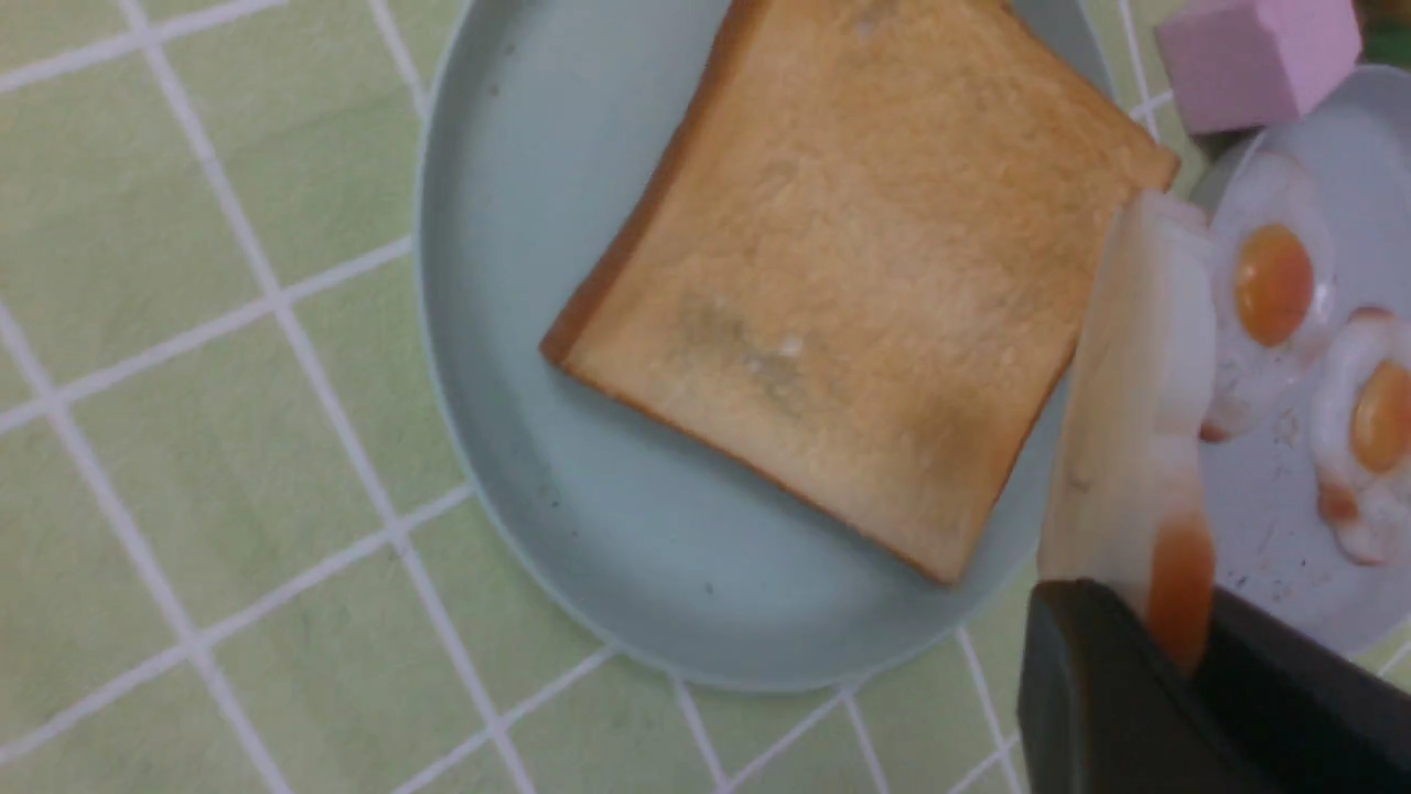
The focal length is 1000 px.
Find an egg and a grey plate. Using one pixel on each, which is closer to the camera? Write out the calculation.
Egg: at (1275, 251), depth ≈ 32.7 cm
Grey plate: at (712, 577), depth ≈ 23.9 cm
Depths: 23.9 < 32.7
Closer to the camera: grey plate
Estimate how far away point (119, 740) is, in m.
0.18
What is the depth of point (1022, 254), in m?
0.23
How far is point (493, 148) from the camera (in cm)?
20.5
